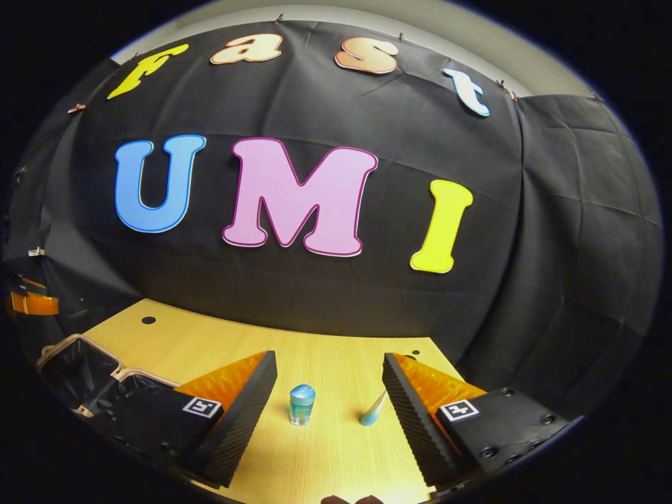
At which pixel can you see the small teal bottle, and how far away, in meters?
(302, 404), 0.283 meters

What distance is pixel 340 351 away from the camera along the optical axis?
606mm

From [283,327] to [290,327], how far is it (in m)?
0.024

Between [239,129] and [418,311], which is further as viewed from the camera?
[418,311]

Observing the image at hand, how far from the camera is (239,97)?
436 millimetres

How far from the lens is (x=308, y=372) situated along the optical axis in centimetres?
49.1

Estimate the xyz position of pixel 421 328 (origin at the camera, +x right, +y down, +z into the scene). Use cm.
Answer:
(30.0, 29.9, 69.8)

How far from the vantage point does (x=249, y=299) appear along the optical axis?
616 mm

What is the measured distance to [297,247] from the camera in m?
0.572

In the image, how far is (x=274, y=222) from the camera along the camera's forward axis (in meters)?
0.544

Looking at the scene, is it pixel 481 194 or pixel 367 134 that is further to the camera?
pixel 481 194

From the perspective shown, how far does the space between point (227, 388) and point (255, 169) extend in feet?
1.777

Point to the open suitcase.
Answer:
[83,364]

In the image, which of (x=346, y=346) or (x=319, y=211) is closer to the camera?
(x=319, y=211)

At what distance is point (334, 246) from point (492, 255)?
55.9 centimetres

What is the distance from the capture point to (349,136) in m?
0.511

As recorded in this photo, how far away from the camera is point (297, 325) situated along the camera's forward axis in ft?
2.169

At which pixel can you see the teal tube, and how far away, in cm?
[374, 411], 31.6 cm

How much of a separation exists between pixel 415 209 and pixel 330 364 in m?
0.531

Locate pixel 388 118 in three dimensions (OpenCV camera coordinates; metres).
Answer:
(0.147, -0.419, 0.509)
